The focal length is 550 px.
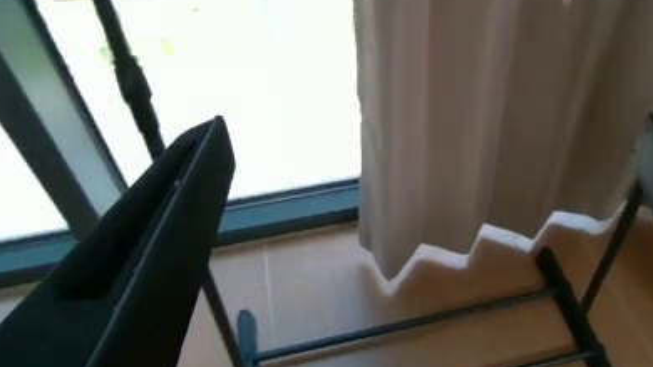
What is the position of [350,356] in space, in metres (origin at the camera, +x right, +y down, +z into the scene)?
(0.056, 0.382, 1.244)

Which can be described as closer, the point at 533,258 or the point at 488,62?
the point at 488,62

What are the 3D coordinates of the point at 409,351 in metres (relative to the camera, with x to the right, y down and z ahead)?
(0.187, 0.375, 1.238)

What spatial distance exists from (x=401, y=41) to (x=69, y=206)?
73.6cm

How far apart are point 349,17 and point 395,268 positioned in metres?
0.594

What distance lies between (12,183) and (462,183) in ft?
3.176

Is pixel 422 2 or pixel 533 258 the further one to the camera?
pixel 533 258

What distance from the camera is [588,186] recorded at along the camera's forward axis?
4.231 ft

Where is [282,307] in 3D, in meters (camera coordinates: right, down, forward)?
(-0.101, 0.289, 1.330)

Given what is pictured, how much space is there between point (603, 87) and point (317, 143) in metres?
0.662

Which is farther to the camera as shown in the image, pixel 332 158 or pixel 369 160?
pixel 332 158

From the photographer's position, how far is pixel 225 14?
1.061 m

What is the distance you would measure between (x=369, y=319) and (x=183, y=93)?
0.653 m

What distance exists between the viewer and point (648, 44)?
3.184ft

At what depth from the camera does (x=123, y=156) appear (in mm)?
1302

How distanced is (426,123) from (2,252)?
1057mm

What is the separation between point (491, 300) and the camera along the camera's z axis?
50.83 inches

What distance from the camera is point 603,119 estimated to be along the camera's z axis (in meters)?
1.136

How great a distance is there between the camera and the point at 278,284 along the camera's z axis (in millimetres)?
1371

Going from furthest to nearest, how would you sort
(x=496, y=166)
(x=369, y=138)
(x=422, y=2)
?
(x=496, y=166), (x=369, y=138), (x=422, y=2)

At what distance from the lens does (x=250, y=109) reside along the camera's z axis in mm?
1244

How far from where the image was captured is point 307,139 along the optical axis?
1.333 meters

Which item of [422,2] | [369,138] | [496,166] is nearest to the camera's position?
[422,2]
